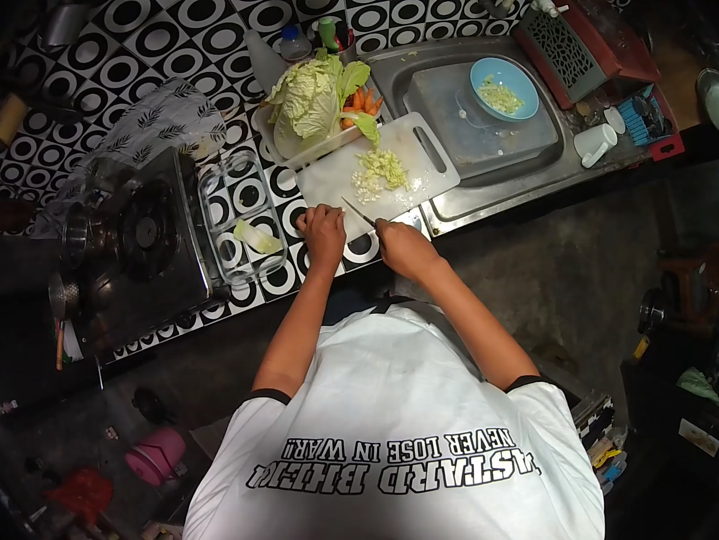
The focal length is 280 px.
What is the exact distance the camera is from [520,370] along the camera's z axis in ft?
1.043

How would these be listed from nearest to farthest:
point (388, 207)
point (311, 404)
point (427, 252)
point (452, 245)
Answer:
point (311, 404) < point (427, 252) < point (388, 207) < point (452, 245)

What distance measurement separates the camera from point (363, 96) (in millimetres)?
493

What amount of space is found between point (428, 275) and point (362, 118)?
1.066 ft

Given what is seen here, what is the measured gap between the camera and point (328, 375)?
33.9 centimetres

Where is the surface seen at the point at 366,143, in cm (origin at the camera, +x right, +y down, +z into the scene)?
(1.4, -27.9, 56.8)

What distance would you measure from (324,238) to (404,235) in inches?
6.38

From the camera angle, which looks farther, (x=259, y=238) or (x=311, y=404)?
(x=259, y=238)

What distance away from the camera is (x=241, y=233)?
0.602 metres

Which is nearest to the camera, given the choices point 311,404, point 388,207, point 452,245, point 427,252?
point 311,404

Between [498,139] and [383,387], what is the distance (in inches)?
22.80

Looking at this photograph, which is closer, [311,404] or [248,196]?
[311,404]

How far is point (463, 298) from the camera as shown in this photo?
0.378m

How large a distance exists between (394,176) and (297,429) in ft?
1.628

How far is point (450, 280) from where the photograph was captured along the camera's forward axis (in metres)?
0.390

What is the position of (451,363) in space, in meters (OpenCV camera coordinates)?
(0.115, 0.117, 0.321)

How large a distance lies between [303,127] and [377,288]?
102.9 centimetres

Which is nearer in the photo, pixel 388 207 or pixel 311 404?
pixel 311 404

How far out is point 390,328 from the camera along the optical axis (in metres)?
0.424

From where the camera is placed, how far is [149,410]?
1.416m

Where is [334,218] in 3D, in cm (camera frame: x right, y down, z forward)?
(-4.8, -9.9, 53.1)

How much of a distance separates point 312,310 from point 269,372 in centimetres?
13.0

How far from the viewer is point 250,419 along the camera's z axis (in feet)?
0.906
